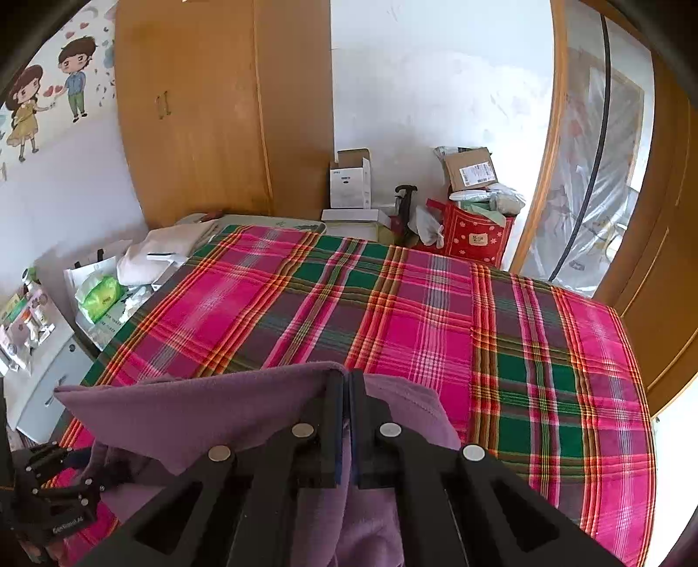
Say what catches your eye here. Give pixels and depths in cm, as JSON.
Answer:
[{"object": "plaid bedspread", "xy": [392, 314], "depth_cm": 30.2}]

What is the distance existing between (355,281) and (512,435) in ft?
0.848

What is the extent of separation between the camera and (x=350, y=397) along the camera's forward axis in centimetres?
10.2

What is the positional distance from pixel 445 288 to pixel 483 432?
19.5cm

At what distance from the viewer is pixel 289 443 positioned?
71 mm

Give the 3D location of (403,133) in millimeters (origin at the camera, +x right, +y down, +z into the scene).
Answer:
(248, -754, 971)

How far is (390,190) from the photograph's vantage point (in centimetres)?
117.7

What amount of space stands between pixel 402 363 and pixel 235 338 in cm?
18.3

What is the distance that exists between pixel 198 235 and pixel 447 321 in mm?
622

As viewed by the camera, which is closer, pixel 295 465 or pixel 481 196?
pixel 295 465

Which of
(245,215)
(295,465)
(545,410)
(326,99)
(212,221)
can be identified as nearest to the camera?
(295,465)

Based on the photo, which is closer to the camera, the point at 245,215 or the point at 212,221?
the point at 212,221

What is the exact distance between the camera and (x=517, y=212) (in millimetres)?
831

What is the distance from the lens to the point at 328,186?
1.179 metres

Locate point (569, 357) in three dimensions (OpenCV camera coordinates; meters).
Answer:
(0.279, 0.064, 0.244)

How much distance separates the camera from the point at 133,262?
0.504 m

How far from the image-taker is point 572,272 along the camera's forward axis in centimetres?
130.0

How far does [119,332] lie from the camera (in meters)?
0.282
